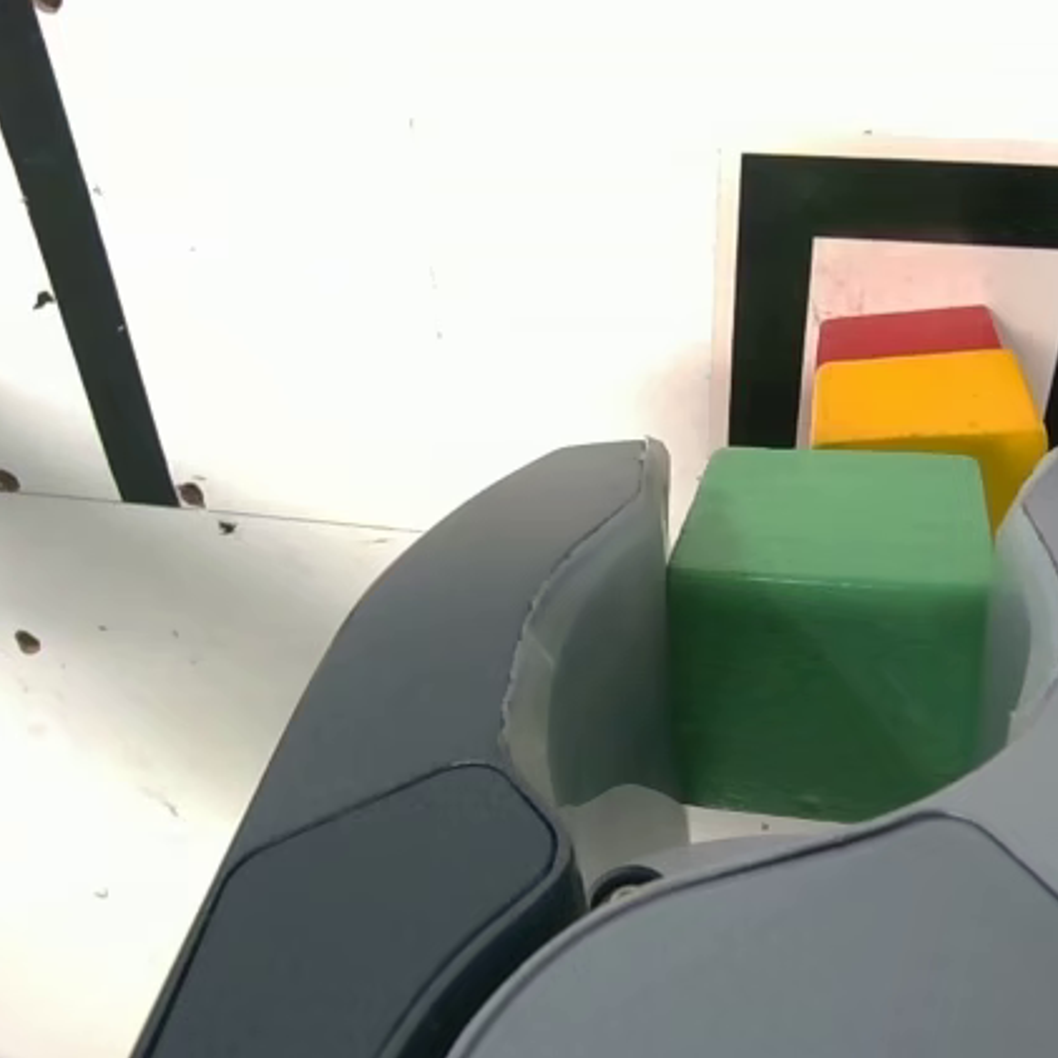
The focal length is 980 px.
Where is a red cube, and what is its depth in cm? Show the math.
Pixel: (903, 335)
Edges: (817, 343), (995, 324)
Size in the image = √((995 - 817)² + (343 - 324)²) = 179 px
Physical size ≈ 4.0 cm
Distance from the camera = focal length · physical size / size in the image = 980 · 4.0 / 179 = 21.9 cm
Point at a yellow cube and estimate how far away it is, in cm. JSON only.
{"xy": [933, 408], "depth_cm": 17.7}
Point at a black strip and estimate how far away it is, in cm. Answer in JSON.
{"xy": [56, 214], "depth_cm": 26.0}
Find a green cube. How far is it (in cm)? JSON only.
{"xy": [830, 632], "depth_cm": 11.8}
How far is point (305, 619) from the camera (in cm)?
31.8
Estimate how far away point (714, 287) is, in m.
0.242
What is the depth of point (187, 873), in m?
0.399
